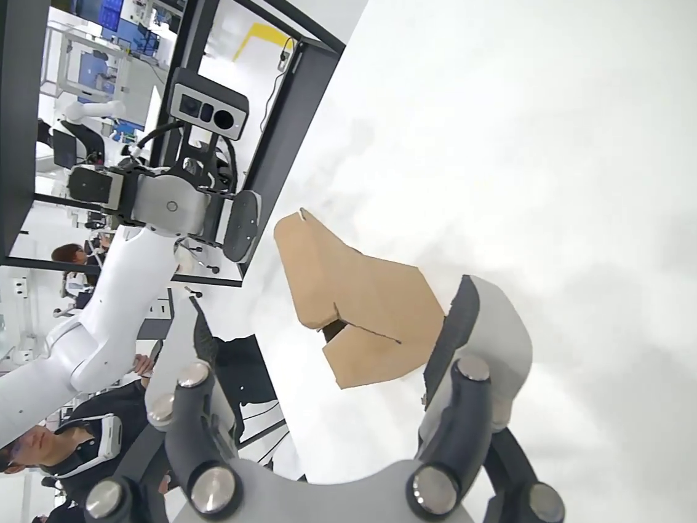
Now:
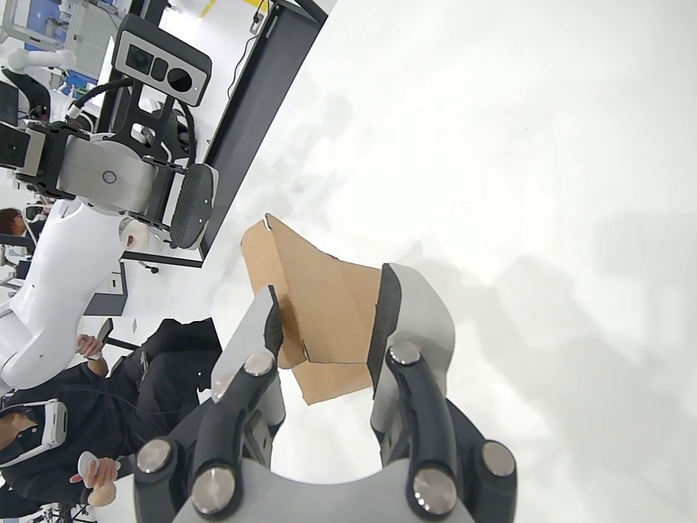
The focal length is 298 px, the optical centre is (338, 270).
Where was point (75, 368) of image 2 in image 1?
[129, 385]
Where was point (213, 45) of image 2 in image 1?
[246, 85]
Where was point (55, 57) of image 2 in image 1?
[106, 108]
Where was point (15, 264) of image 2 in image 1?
[75, 296]
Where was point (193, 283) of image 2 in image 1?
[234, 301]
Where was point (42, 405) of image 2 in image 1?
[99, 419]
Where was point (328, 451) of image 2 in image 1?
[366, 446]
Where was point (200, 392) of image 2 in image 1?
[243, 406]
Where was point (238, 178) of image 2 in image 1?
[273, 197]
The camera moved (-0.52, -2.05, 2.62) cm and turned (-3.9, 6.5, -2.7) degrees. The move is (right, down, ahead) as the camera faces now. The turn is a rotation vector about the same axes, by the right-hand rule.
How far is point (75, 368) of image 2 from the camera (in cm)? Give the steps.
Same point in image 1: (129, 385)
Lens distortion: too large to triangulate
Estimated depth ≈ 104.1 cm
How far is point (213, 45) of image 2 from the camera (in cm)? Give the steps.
Same point in image 1: (246, 85)
Lens distortion: too large to triangulate
Estimated depth ≈ 209.2 cm
